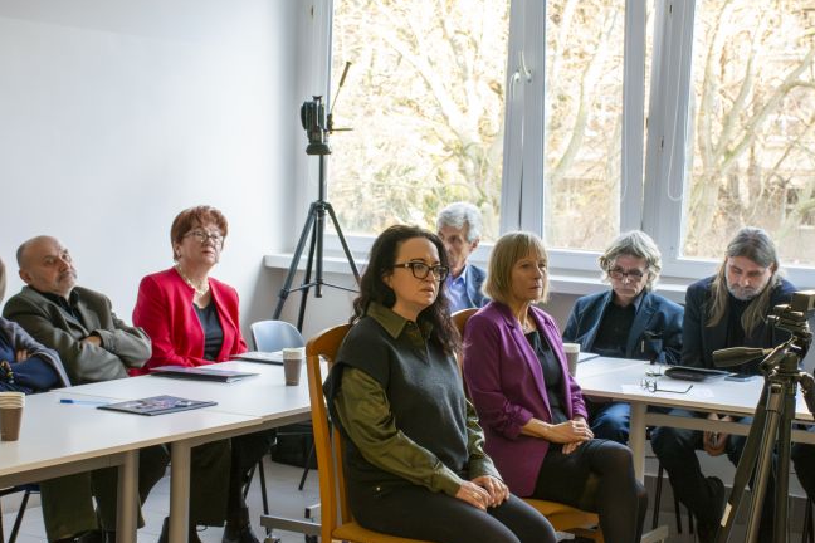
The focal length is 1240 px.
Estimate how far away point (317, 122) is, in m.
5.91
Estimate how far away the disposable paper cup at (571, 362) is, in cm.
416.4
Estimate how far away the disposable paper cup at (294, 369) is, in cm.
397.5
